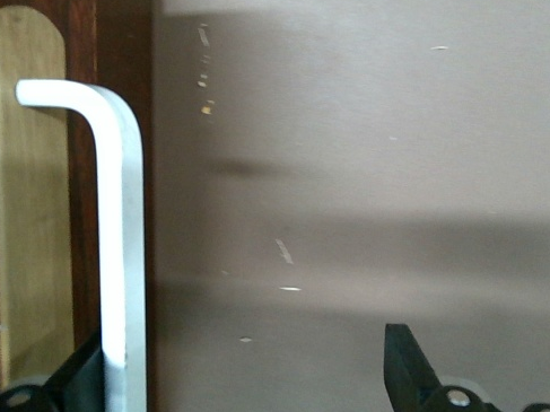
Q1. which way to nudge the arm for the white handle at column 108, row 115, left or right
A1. Looks like left.

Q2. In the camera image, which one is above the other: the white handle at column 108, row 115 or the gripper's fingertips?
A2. The white handle at column 108, row 115 appears above the gripper's fingertips in the camera image.

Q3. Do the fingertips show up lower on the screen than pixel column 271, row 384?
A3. No.

